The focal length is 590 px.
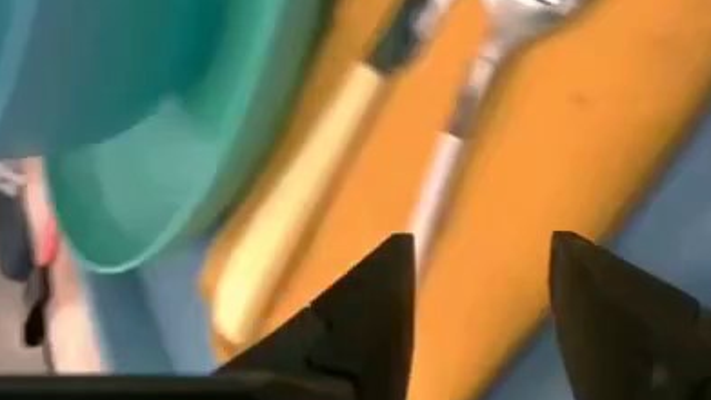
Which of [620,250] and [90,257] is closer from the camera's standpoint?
[620,250]

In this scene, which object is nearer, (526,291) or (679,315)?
(679,315)

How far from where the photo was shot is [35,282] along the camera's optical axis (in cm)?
43.4

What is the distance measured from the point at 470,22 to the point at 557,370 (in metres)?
0.087

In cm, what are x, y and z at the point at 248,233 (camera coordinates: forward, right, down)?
(21.7, -3.7, 1.2)

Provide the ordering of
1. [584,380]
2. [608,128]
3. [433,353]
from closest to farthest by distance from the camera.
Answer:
[584,380], [608,128], [433,353]

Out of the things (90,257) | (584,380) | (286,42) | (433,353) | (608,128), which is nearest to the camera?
(584,380)

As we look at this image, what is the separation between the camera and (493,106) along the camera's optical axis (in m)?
0.141

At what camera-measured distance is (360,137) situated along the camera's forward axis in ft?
0.586

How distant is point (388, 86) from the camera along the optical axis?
171mm

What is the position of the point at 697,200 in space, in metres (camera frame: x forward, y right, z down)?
(0.108, 0.067, 0.000)

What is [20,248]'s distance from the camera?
484 mm

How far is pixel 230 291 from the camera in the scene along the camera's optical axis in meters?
0.220

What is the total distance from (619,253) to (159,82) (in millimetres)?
192

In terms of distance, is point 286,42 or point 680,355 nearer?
point 680,355

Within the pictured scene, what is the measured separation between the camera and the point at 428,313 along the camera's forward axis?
15.3cm

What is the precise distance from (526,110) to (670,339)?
0.262 feet

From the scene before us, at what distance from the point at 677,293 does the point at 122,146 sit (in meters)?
0.285

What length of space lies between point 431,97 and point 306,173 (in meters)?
0.055

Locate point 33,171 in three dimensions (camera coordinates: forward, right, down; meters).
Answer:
(0.485, -0.248, -0.023)

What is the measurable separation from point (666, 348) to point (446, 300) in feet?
0.287

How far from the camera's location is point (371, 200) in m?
0.175

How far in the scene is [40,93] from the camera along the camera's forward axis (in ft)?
0.698
